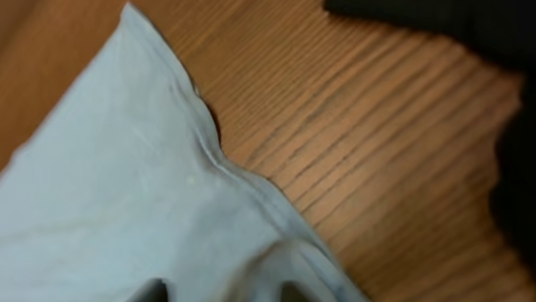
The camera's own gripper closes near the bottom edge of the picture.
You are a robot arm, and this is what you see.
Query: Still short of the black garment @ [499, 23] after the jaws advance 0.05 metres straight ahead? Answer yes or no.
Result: Yes
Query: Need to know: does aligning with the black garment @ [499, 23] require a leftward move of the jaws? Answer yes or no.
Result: No
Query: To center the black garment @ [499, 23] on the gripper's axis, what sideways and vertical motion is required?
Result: 0.133 metres to the right, 0.074 metres up
